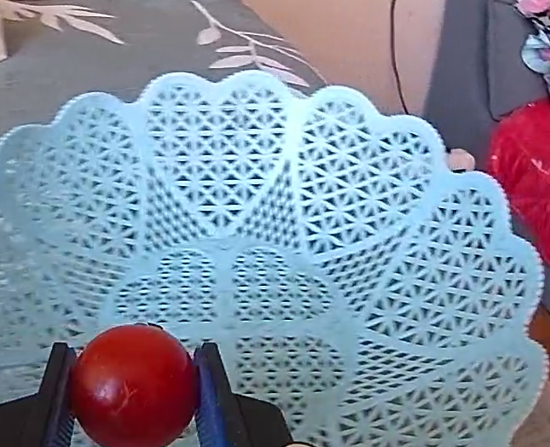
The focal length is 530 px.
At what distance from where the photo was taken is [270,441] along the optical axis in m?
0.088

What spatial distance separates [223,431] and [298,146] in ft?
0.574

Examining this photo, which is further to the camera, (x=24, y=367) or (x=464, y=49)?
(x=464, y=49)

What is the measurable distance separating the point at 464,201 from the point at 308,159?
77 millimetres

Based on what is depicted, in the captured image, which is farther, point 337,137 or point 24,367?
point 337,137

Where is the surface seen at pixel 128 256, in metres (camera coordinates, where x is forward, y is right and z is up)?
(0.224, -0.064, -0.015)

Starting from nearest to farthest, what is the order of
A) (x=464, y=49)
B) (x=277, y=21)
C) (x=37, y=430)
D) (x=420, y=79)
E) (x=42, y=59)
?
1. (x=37, y=430)
2. (x=42, y=59)
3. (x=277, y=21)
4. (x=464, y=49)
5. (x=420, y=79)

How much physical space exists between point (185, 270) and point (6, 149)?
0.092 metres

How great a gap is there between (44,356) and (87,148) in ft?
0.317

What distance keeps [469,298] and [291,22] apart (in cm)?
124.6

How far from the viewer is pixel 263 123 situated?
0.247m

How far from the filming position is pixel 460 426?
0.148 metres

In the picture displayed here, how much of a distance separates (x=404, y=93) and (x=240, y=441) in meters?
1.619

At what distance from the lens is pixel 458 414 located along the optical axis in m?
0.153

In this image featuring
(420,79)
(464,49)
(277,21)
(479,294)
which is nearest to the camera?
(479,294)

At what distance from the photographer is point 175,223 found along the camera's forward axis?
238 mm

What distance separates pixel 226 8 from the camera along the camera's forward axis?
0.472 metres

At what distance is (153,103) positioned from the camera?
236 mm

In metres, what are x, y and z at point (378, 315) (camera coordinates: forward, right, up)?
(0.210, 0.043, -0.036)

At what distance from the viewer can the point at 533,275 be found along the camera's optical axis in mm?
163

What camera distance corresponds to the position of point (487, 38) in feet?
4.326

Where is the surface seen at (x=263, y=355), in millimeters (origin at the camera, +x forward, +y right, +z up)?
(195, -3, -49)

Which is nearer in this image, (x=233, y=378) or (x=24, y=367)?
(x=24, y=367)
